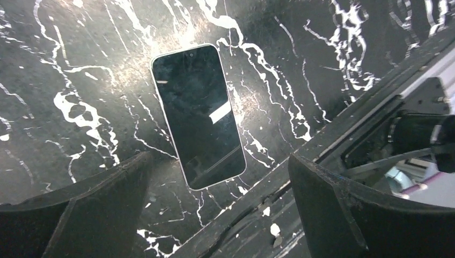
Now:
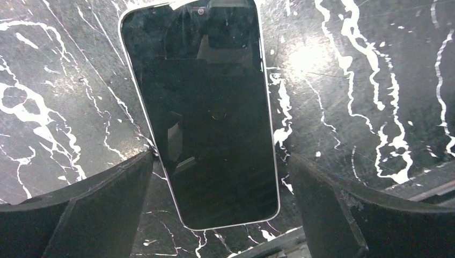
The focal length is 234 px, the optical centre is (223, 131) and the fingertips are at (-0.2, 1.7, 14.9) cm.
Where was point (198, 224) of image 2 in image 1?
[198, 184]
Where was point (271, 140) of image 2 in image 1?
[235, 124]
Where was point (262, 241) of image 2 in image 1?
[239, 195]
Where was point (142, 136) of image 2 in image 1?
[159, 128]
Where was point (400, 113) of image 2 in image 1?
[295, 100]
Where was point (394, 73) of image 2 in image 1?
[286, 79]
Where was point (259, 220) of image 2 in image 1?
[234, 175]
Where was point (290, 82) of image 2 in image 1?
[238, 88]
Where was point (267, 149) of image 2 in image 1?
[236, 132]
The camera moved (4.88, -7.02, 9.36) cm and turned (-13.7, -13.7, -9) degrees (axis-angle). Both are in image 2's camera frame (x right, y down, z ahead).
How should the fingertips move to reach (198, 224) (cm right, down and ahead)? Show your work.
Match in image 1: (198, 184)
Lens distortion: small
With the camera's turn undone = (198, 184) rotated by (13.7, 13.7, 9) degrees = (251, 127)
Disparity in y = 127 - 224 = -97 px
Pixels from centre = 127 - 131 = -4 px
Depth = (focal length * move down - pixels from centre * move ahead) / disparity = (234 * (-7.02) - (-4) * 9.36) / (-97) = (-1642.68 - (-37.44)) / (-97) = -1605.24 / (-97) = 16.5 cm
Right of the camera = (x - centre x) * depth / focal length = (198 - 223) * 16.5 / 234 = -1.8 cm
Down from the camera = (y - centre y) * depth / focal length = (224 - 131) * 16.5 / 234 = 6.6 cm
From the fingertips = (right, down, depth) - fingertips = (-1.8, 6.6, 16.5) - (-0.2, 1.7, 14.9) = (-1.6, 4.9, 1.6) cm
Between the fingers? no
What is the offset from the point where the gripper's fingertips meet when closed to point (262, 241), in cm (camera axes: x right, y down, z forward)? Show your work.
Match in image 1: (239, 195)
Lens distortion: small
With the camera's turn undone = (239, 195) rotated by (13.7, 13.7, 9) degrees = (289, 145)
Disparity in y = 145 - 241 = -96 px
Pixels from centre = 145 - 131 = 14 px
Depth = (focal length * move down - pixels from centre * move ahead) / disparity = (234 * (-7.02) - 14 * 9.36) / (-96) = (-1642.68 - 131.04) / (-96) = -1773.72 / (-96) = 18.5 cm
Right of the camera = (x - centre x) * depth / focal length = (262 - 223) * 18.5 / 234 = 3.1 cm
Down from the camera = (y - centre y) * depth / focal length = (241 - 131) * 18.5 / 234 = 8.7 cm
From the fingertips = (right, down, depth) - fingertips = (3.1, 8.7, 18.5) - (-0.2, 1.7, 14.9) = (3.3, 7.0, 3.6) cm
Between the fingers? no
